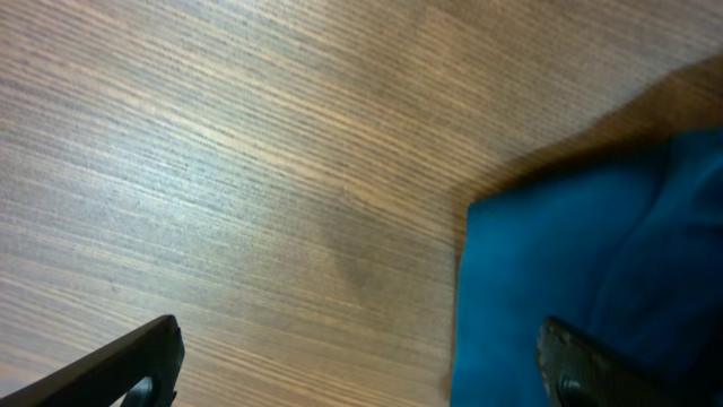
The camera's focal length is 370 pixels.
> How far should you strafe to line up with the blue cloth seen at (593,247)? (Unit: m) Answer in JSON. Use signs: + is right.
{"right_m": 0.104}
> How far ahead of the fingertips is the blue cloth, measured along the gripper's pointing direction? (Unit: m) Answer in JSON.
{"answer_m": 0.066}
